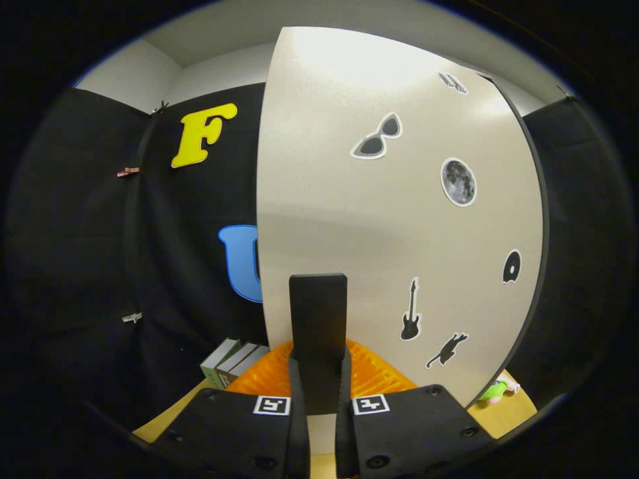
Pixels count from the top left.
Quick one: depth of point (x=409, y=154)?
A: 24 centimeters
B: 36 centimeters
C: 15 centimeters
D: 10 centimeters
C
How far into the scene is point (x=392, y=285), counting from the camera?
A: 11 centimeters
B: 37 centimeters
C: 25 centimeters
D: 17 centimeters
D
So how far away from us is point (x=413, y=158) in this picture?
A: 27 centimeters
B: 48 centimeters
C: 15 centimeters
C
